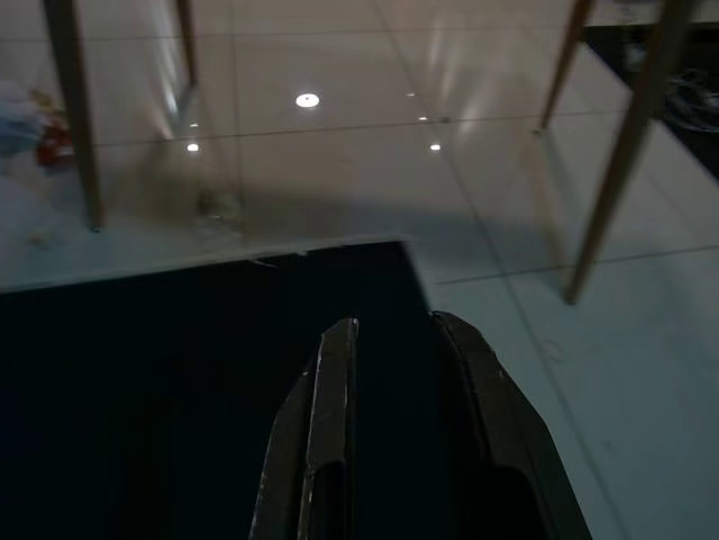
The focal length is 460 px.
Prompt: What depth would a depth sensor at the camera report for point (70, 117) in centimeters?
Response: 78.2

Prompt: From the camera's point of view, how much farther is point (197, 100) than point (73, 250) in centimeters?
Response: 33.9

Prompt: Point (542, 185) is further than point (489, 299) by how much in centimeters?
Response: 23.0

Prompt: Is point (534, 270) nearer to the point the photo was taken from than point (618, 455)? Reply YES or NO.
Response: NO

